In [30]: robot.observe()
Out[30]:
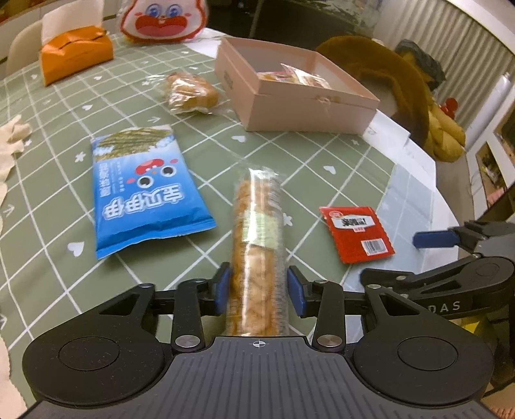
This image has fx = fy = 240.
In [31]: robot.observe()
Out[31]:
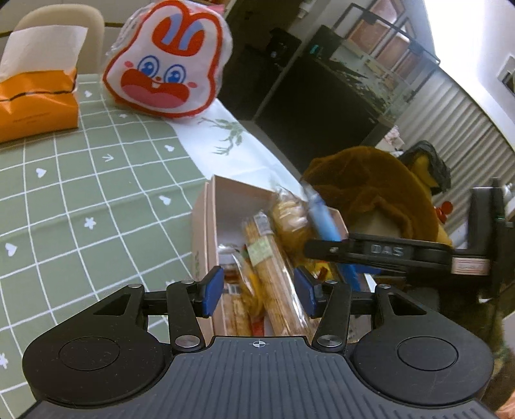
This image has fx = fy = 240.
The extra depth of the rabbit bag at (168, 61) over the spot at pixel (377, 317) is 23.4 cm.
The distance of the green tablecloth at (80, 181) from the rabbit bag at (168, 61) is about 22.6 cm.
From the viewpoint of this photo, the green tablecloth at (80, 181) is 23.5 cm away.
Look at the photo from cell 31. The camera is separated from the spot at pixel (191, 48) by 30.9 cm.
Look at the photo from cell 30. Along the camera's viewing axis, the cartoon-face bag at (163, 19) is 38.5 cm out.
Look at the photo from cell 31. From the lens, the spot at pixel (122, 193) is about 25.9 cm away.
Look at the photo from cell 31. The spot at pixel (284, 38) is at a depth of 177.6 cm.
